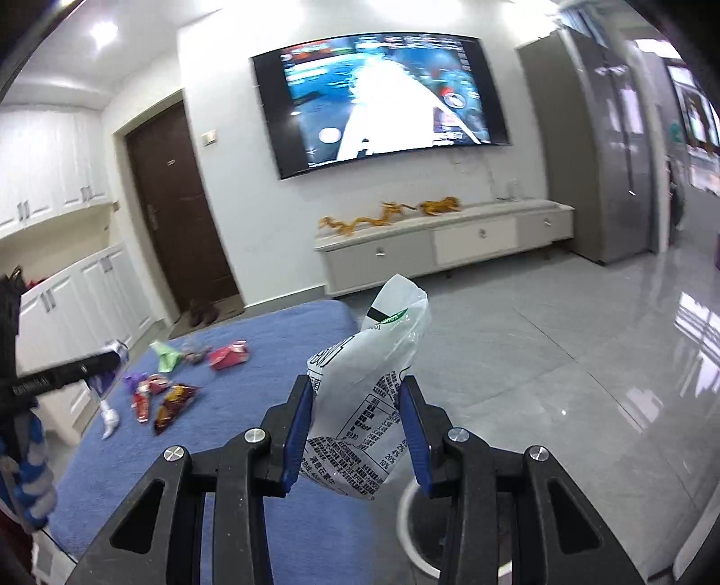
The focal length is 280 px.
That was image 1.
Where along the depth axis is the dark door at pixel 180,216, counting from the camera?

2.02m.

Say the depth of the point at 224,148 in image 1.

1.35m.

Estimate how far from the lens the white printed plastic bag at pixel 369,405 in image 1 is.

0.11m.

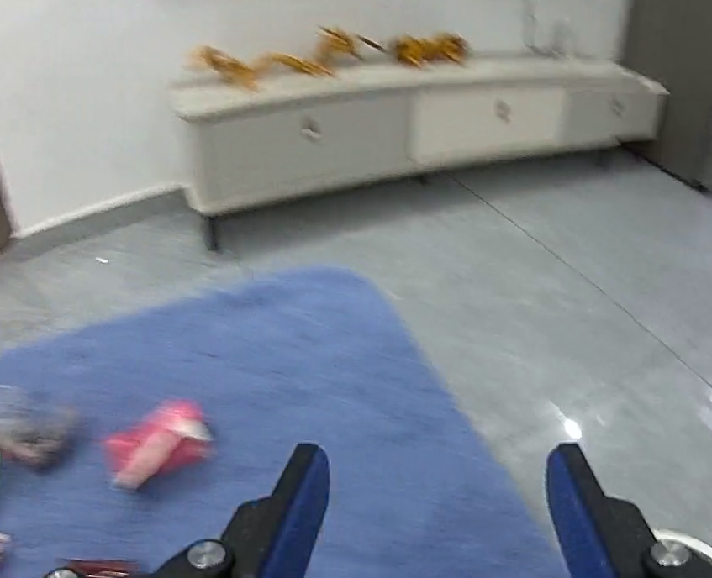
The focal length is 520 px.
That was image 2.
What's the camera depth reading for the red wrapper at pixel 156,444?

0.31m.

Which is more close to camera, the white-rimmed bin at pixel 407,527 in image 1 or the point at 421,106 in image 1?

The white-rimmed bin at pixel 407,527 in image 1.

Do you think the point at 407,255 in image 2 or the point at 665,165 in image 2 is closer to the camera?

The point at 407,255 in image 2.

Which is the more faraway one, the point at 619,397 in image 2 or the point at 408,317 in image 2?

The point at 408,317 in image 2.

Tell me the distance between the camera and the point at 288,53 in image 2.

1.45m.

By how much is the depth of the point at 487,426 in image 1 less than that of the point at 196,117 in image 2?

0.46m.

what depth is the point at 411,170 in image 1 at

1.54m.

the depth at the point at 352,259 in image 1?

1.46m.

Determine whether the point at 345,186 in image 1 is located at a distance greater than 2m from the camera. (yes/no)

No.

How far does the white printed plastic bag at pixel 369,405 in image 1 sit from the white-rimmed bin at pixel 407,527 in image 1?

0.36m.

